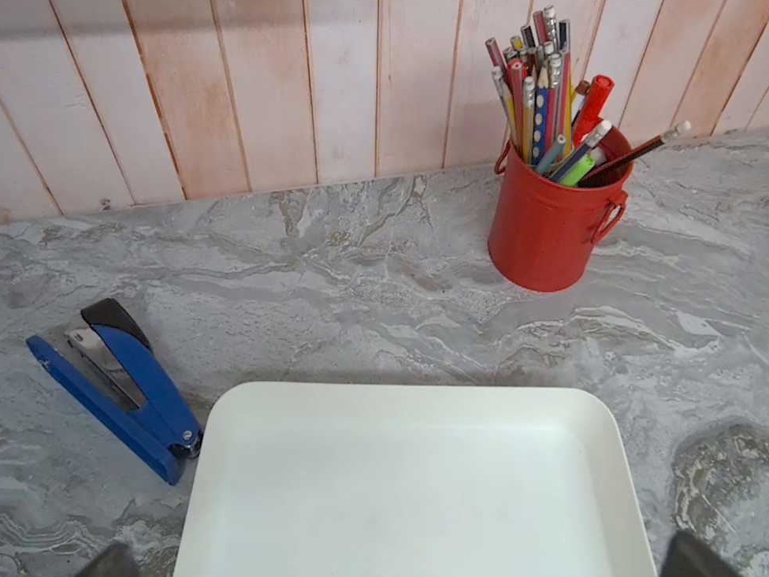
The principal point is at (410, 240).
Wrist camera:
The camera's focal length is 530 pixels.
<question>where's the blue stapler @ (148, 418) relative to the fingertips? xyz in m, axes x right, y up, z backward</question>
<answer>(-0.167, -0.049, -0.255)</answer>
